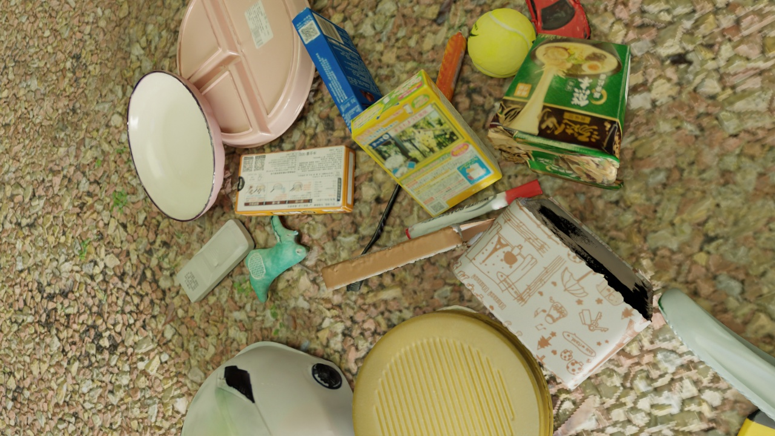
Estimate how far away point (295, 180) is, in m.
0.651
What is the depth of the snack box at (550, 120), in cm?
50.0
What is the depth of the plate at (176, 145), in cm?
71.6
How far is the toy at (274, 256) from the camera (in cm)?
68.5
